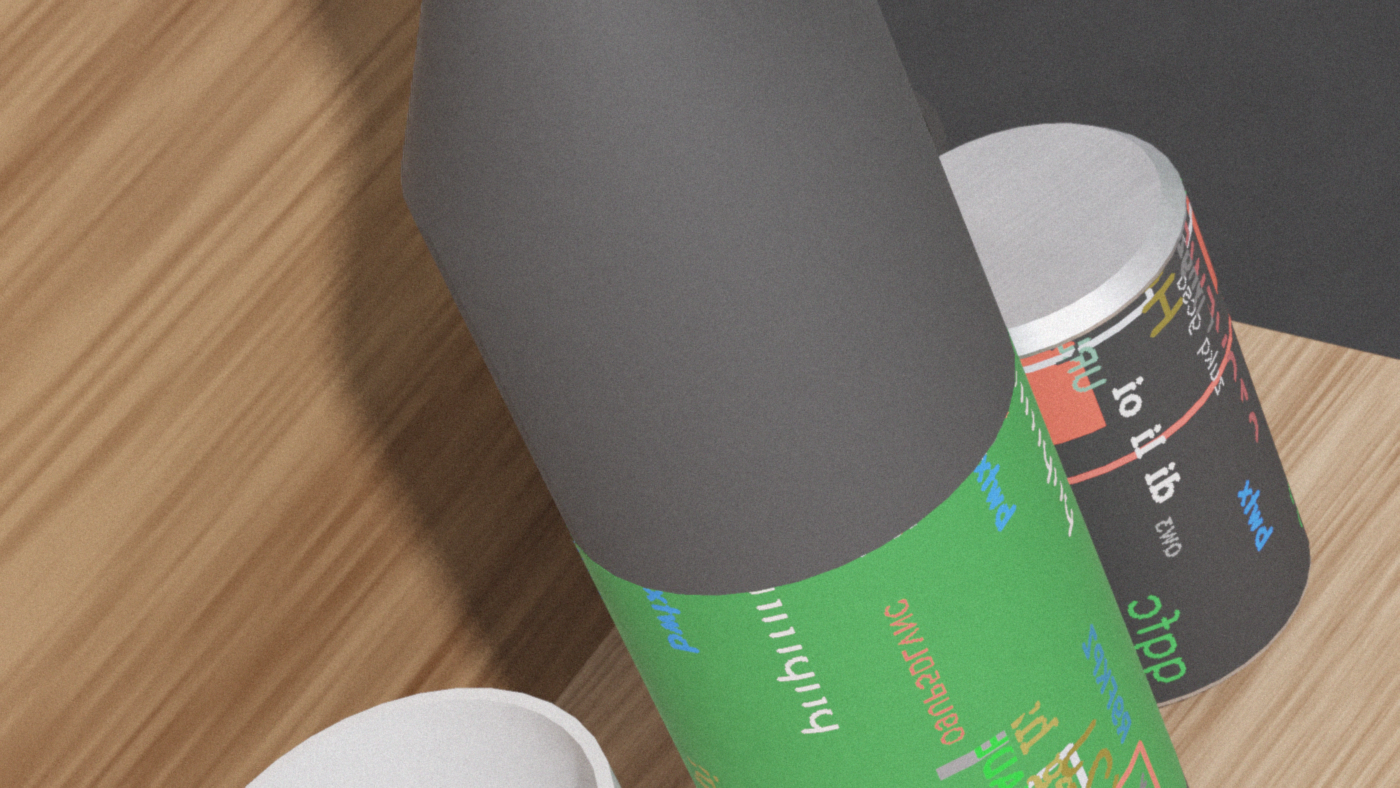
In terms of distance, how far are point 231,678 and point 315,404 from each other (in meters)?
0.06

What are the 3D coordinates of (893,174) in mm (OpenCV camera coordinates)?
(33, -37, 725)

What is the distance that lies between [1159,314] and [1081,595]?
92 mm

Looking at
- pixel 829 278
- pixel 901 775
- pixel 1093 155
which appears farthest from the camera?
pixel 1093 155

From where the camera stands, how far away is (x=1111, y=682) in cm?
80.4

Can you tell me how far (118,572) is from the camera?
87.6 cm

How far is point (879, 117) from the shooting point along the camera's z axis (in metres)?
0.72

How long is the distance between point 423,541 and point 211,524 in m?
0.07

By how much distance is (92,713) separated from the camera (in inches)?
34.51

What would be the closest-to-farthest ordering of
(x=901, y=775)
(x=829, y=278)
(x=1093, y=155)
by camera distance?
(x=829, y=278) < (x=901, y=775) < (x=1093, y=155)

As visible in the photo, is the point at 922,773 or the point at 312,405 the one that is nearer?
the point at 922,773

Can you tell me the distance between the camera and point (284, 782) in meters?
0.86

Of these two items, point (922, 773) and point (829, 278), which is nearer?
point (829, 278)

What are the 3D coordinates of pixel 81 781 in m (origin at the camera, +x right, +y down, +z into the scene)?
(-0.126, 0.079, 0.877)

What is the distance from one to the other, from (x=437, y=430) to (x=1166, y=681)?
16.9cm

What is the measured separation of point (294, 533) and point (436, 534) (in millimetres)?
45

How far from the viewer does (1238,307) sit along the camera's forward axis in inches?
97.53

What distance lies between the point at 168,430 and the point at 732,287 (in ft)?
0.68

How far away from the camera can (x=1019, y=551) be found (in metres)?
0.77

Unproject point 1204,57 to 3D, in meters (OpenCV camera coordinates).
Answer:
(0.313, -0.209, 2.669)

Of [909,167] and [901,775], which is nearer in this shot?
[909,167]

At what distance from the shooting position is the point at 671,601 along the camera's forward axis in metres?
0.76

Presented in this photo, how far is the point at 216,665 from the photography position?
0.90 metres
